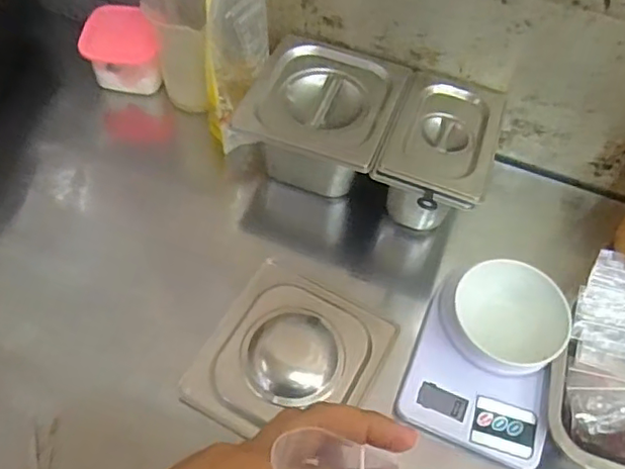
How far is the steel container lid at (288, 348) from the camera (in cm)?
60.2
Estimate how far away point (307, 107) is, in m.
0.664
